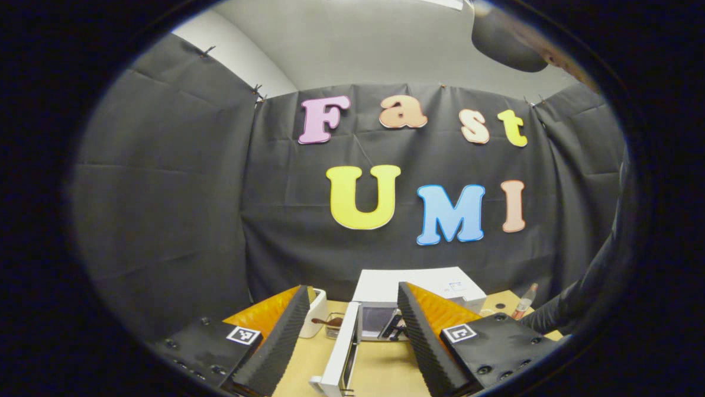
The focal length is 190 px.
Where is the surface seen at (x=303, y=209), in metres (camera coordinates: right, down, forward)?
(-0.237, 0.061, 0.893)

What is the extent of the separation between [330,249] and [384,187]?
0.414 m

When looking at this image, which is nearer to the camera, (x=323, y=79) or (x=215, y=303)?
(x=215, y=303)

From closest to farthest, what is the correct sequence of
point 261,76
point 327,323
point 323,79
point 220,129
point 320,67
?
1. point 327,323
2. point 220,129
3. point 261,76
4. point 320,67
5. point 323,79

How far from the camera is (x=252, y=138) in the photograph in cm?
98.9

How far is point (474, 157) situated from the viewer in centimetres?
83.8

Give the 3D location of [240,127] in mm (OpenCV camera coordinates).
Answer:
(-659, -479, 901)

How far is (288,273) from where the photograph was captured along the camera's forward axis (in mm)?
873

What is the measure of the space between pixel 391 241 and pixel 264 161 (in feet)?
2.706

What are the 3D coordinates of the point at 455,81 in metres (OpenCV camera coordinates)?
(1.300, -1.702, 1.694)

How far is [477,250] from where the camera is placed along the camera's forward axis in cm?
78.3

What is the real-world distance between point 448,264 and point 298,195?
84.2cm

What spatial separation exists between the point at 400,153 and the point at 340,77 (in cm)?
201.0

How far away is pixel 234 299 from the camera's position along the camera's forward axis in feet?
2.389

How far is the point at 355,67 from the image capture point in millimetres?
1840

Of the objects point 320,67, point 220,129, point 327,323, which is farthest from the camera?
point 320,67

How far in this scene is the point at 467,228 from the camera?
812mm

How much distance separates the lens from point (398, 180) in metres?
0.881

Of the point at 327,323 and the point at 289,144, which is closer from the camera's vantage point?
the point at 327,323

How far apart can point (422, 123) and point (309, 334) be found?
123.3 cm

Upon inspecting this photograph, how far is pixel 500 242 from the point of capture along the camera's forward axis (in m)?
0.762

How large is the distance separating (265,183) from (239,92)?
0.721m

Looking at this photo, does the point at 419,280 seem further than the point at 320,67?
No
